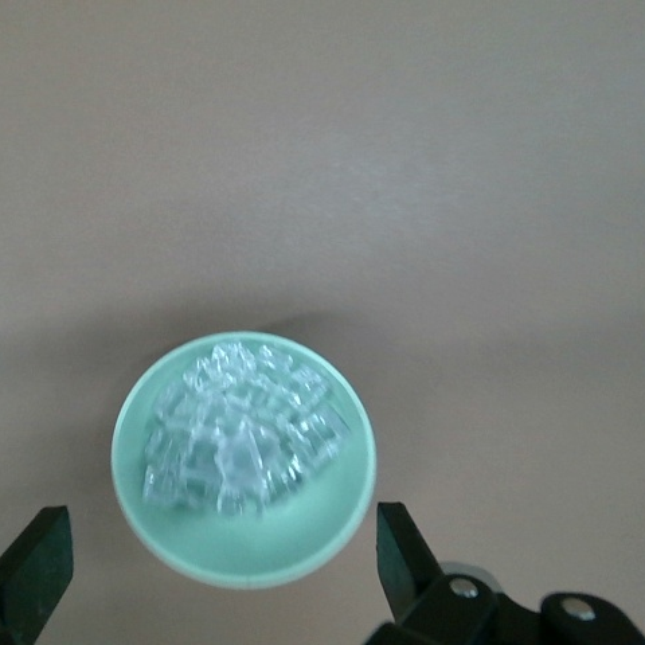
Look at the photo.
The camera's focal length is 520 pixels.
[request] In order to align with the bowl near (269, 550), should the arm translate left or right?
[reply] right
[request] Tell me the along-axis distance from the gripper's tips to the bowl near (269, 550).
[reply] 0.118 metres
